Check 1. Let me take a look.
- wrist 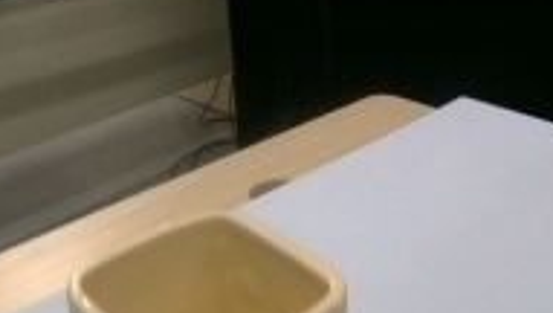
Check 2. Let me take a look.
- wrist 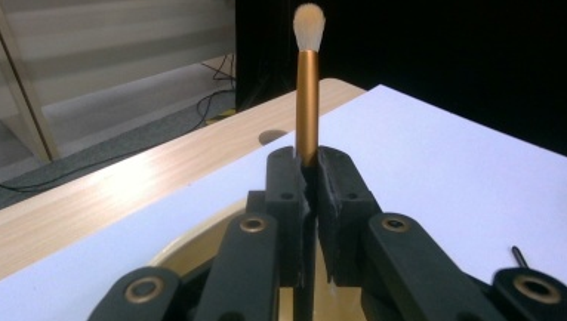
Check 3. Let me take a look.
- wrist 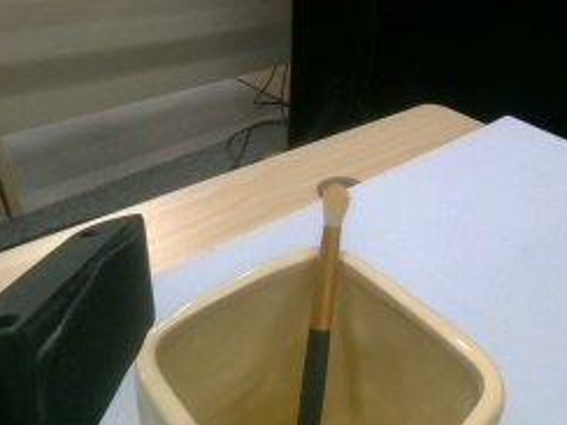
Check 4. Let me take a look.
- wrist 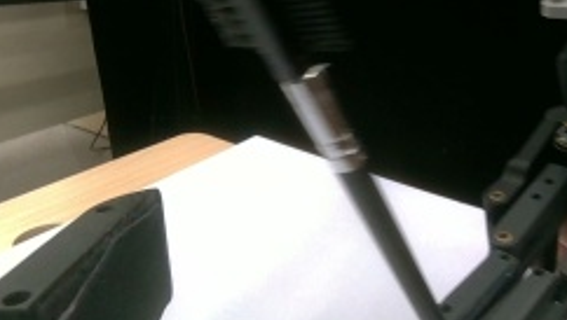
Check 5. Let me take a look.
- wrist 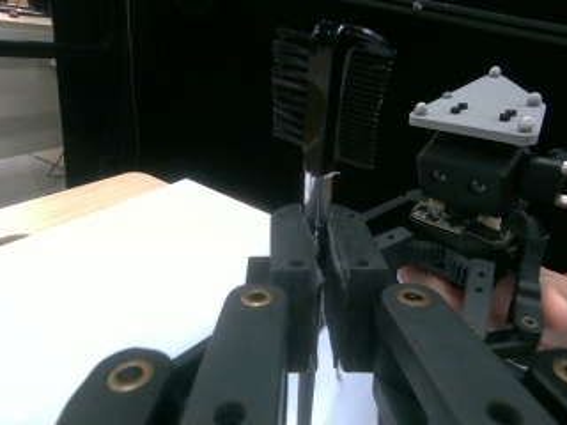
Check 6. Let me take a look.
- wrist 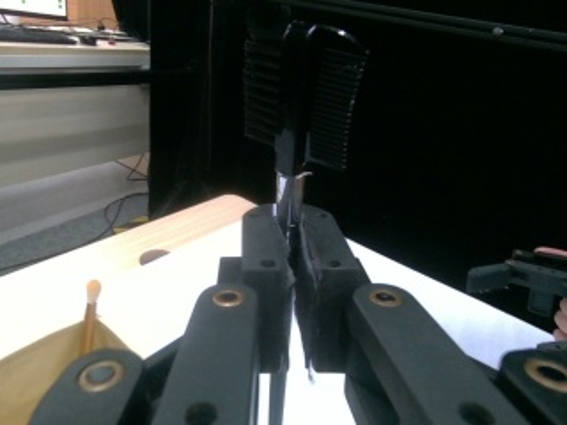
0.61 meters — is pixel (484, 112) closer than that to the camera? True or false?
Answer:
false
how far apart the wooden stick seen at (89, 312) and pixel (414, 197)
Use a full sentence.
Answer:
The segment joining the wooden stick seen at (89, 312) and pixel (414, 197) has a length of 1.06 meters.
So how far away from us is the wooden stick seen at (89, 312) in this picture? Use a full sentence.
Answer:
Judging by eye, the wooden stick seen at (89, 312) is 0.22 meters from the camera.
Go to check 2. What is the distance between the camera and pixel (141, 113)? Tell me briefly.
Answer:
Pixel (141, 113) is at a depth of 1.59 meters.
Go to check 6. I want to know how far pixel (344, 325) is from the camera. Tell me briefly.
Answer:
The z-distance from the camera to pixel (344, 325) is 0.08 meters.
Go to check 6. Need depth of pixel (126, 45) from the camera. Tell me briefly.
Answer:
Measured from the camera, pixel (126, 45) is 1.54 meters away.
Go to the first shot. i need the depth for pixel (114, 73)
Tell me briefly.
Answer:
Pixel (114, 73) appears at a camera distance of 1.65 meters.
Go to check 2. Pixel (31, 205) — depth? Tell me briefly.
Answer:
The distance from the camera to pixel (31, 205) is 0.29 meters.
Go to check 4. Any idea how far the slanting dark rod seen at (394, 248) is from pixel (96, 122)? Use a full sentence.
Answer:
Between the slanting dark rod seen at (394, 248) and pixel (96, 122), the distance is 2.10 meters.
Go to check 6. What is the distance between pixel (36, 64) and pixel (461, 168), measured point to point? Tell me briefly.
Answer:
The distance separating pixel (36, 64) and pixel (461, 168) is roughly 1.34 meters.
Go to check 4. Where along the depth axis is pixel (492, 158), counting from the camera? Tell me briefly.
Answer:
The camera is separated from pixel (492, 158) by 0.99 meters.
